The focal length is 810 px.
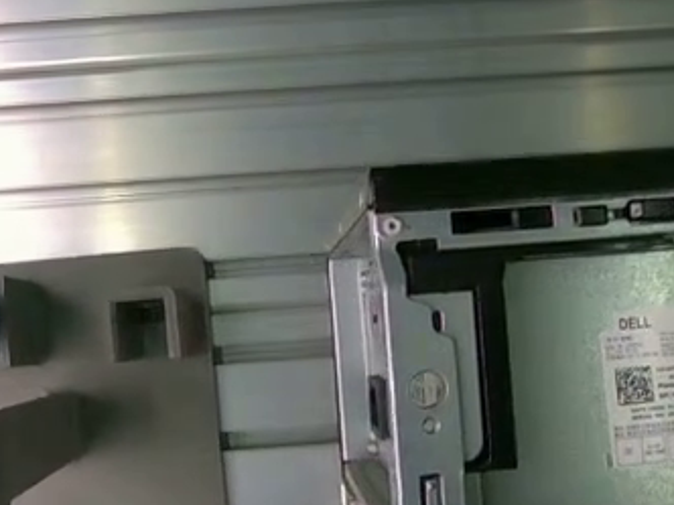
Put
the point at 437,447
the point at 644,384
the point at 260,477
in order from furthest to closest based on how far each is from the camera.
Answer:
the point at 260,477, the point at 644,384, the point at 437,447

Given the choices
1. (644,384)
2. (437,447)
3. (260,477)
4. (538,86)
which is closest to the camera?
(437,447)

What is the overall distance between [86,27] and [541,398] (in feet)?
0.91

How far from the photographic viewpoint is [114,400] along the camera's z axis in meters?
0.36

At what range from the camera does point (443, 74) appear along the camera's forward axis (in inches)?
15.30

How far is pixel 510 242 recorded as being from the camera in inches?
8.31

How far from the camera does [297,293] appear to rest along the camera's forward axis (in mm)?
373

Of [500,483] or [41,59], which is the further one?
[41,59]

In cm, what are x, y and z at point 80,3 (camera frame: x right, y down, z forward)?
(-12.2, -11.8, 37.8)

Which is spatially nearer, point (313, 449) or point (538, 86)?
point (313, 449)

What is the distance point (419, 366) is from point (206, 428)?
0.18m

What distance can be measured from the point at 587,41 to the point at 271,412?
0.23m

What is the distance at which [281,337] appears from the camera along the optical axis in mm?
371

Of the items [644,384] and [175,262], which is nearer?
[644,384]

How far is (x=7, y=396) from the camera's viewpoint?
0.35m

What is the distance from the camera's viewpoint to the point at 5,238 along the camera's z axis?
1.197ft

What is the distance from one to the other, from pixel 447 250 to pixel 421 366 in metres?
0.03

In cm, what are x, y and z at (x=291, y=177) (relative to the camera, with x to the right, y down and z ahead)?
(-2.2, -3.5, 37.8)

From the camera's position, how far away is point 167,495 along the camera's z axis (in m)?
0.36

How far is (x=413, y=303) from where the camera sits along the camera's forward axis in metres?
0.20

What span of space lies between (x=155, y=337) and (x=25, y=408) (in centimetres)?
7.2

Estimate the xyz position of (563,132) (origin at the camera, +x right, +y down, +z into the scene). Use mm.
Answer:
(108, -57, 391)

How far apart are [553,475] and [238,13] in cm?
26.3
